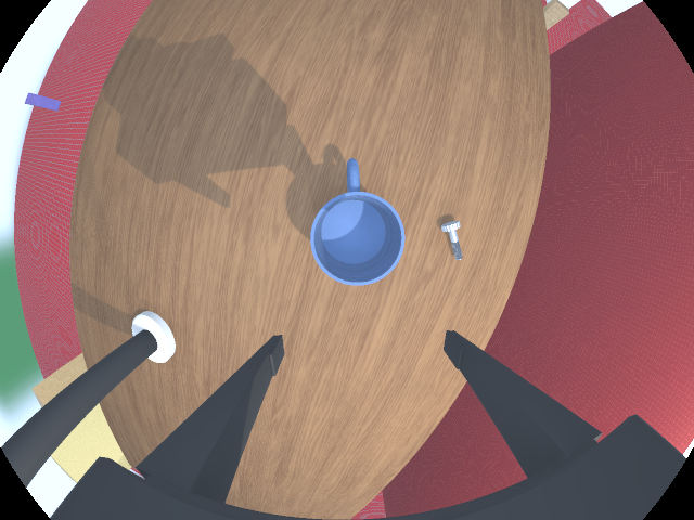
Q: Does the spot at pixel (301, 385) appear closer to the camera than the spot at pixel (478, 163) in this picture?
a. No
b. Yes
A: a
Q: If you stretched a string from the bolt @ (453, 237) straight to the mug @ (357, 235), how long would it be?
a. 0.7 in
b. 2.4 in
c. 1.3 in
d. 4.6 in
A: d
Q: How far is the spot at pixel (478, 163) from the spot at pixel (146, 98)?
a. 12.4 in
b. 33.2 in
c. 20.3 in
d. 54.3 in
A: c
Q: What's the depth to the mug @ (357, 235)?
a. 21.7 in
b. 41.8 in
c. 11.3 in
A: c
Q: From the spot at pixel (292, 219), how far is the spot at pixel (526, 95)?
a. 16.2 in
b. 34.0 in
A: a
